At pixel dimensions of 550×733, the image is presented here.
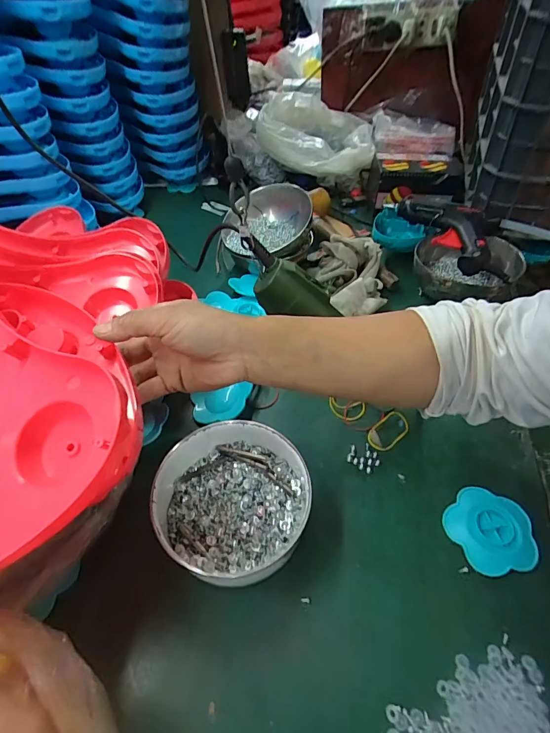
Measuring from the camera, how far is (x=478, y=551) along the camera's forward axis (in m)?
0.357

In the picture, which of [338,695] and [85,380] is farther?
[338,695]

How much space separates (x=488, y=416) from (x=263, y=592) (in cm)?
25.2

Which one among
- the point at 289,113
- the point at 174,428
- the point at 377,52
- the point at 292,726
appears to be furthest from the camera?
the point at 289,113

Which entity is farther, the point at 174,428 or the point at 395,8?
the point at 395,8

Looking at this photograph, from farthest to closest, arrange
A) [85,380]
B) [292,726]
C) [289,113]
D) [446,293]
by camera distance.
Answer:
[289,113] > [446,293] > [292,726] > [85,380]

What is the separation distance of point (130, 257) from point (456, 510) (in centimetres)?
41.5

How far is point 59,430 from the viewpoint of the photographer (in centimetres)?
26.4

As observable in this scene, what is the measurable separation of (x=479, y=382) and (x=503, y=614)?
0.193 metres

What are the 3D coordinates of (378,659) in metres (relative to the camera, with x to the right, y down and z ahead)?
(0.082, 0.232, 0.313)

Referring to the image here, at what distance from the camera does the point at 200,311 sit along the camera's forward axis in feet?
1.016

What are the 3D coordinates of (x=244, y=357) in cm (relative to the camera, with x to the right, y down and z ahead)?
(-2.5, -0.7, 31.4)

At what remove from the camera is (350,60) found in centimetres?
68.6

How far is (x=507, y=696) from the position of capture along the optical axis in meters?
0.289

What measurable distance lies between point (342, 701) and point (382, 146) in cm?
78.6

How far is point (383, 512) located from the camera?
1.284 feet

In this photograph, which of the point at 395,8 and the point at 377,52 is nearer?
the point at 395,8

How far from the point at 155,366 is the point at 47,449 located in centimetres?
11.8

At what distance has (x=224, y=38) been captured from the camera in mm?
673

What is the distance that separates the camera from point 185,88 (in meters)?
0.620

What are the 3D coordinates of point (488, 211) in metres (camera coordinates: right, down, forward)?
(0.305, -0.222, 0.566)

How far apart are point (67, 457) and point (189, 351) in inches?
4.40

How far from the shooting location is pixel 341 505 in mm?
397
